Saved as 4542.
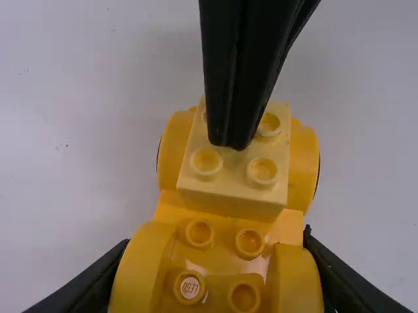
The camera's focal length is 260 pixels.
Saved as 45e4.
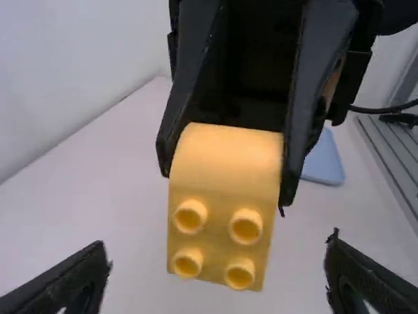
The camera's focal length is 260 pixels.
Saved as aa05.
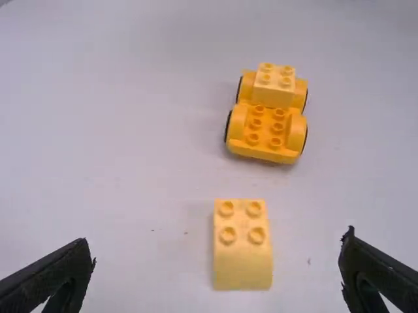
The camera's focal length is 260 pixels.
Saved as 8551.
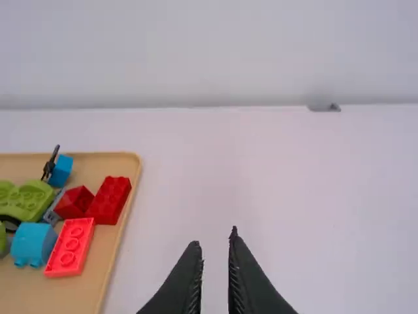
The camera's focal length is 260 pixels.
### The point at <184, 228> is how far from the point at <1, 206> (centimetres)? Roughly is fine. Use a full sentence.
The estimated distance from the point at <184, 228> to the point at <1, 206> is 21 cm.

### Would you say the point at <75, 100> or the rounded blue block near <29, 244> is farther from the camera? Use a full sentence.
Seen from the camera, of the point at <75, 100> and the rounded blue block near <29, 244> the further one is the point at <75, 100>.

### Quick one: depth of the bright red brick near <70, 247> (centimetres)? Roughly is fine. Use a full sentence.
The distance from the camera to the bright red brick near <70, 247> comes out to 26 cm.

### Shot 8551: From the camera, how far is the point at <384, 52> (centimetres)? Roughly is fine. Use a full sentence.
The point at <384, 52> lies at roughly 52 cm from the camera.

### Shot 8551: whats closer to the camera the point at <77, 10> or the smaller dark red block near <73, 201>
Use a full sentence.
In the depth comparison of the point at <77, 10> and the smaller dark red block near <73, 201>, the closer one is the smaller dark red block near <73, 201>.

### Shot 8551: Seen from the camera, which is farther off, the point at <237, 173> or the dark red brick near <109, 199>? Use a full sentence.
Comparing the point at <237, 173> with the dark red brick near <109, 199>, the object at greater depth is the point at <237, 173>.

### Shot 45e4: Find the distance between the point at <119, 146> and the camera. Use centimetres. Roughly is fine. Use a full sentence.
The point at <119, 146> is at a depth of 54 cm.

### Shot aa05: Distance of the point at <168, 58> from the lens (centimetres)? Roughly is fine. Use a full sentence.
The distance from the camera to the point at <168, 58> is 29 cm.

